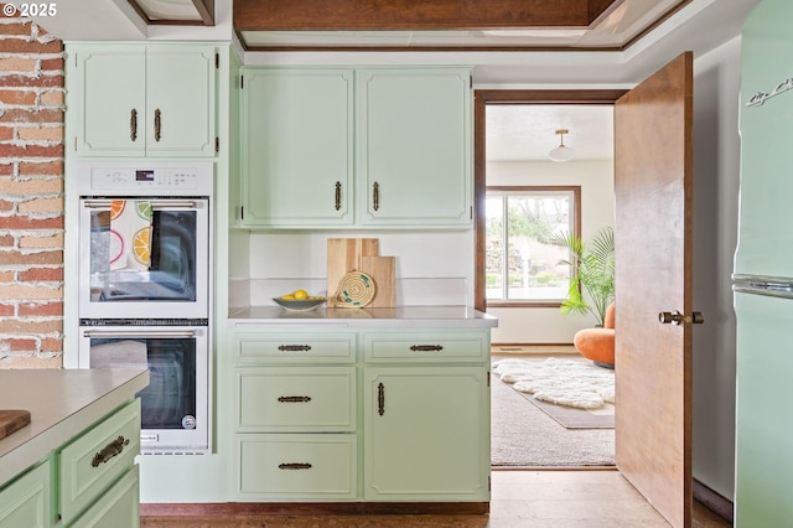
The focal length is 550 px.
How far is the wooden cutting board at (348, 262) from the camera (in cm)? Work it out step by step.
Endpoints: (333, 238), (333, 304)
Real span ≈ 37.1 cm
Span in the image = 304 - 238 = 66 px
Distance from the camera = focal length * real span / span in the image = 550 * 37.1 / 66 = 309.2 cm
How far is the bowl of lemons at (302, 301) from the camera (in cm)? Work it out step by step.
Endpoints: (275, 302), (325, 298)
Real span ≈ 26.1 cm
Span in the image = sqrt((325 - 275)^2 + (302 - 298)^2) = 50 px
Distance from the camera = focal length * real span / span in the image = 550 * 26.1 / 50 = 287.1 cm
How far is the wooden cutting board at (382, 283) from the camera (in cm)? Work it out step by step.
Endpoints: (378, 256), (378, 308)
Real span ≈ 28.8 cm
Span in the image = 308 - 256 = 52 px
Distance from the camera = focal length * real span / span in the image = 550 * 28.8 / 52 = 304.6 cm
